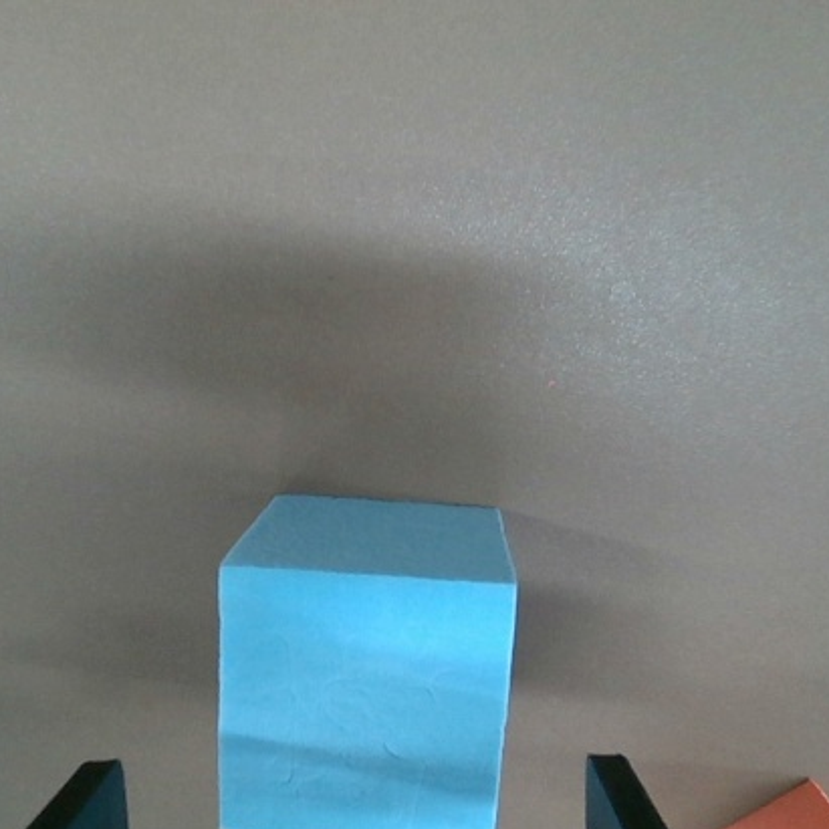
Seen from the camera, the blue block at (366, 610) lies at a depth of 5.9 inches.
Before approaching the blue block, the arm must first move 0.1 inches to the right and 1.5 inches up.
